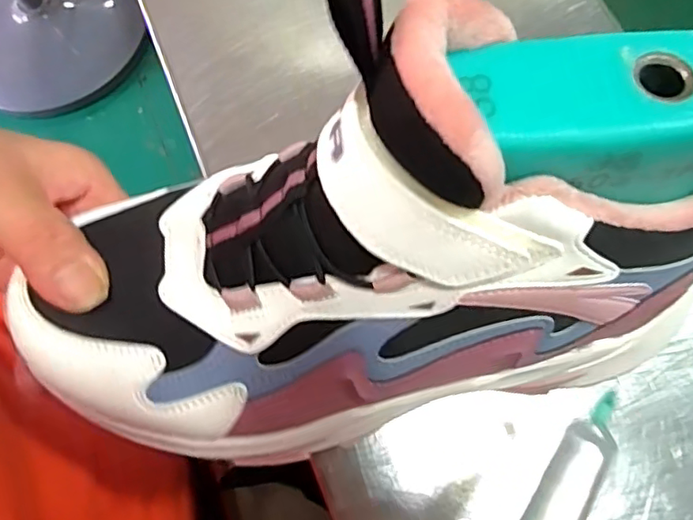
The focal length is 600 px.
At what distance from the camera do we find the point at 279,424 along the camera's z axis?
0.739 feet

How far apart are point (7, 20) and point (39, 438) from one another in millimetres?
1216

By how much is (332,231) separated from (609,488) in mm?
179

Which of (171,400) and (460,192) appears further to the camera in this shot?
(171,400)

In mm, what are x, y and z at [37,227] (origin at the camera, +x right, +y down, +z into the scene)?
(-106, -12, 211)

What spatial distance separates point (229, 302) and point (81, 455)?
0.158m

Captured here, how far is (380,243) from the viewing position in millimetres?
157

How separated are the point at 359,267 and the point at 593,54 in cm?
8.5

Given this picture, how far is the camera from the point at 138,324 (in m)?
0.211

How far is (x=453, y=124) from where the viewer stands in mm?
123

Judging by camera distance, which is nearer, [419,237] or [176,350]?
[419,237]

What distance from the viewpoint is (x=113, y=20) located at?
1293mm

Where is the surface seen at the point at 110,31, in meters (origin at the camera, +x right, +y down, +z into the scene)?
(-0.514, -0.502, 1.294)

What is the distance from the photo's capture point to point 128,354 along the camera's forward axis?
0.211 m

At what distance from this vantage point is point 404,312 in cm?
18.7

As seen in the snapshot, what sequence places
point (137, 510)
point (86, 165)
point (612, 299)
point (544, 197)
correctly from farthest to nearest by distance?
point (137, 510) > point (86, 165) > point (612, 299) > point (544, 197)

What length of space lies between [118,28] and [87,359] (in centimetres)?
128.3

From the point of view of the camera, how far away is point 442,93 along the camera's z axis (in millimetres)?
121

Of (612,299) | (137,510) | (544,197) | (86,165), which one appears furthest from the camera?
(137,510)

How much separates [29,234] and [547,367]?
0.625 feet

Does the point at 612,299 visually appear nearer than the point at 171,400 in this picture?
Yes

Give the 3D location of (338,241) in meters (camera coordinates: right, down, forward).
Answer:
(-0.002, -0.006, 0.177)

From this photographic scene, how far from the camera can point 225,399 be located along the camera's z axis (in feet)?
0.700
